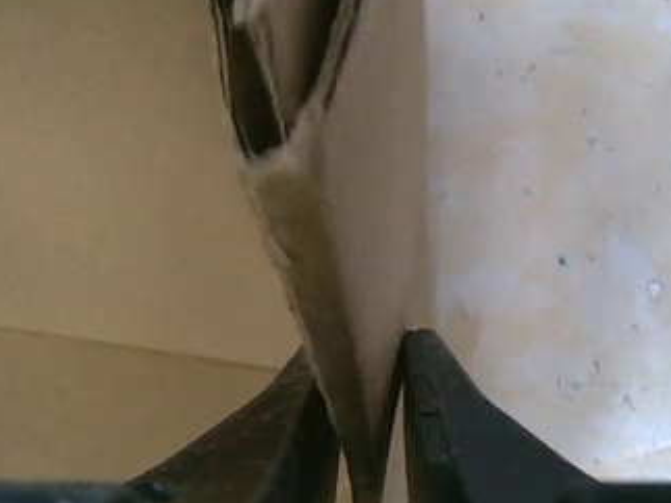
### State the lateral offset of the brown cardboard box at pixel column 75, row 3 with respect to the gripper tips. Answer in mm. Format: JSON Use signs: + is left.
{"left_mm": 61}

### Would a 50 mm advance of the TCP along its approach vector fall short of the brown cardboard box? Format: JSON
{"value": true}

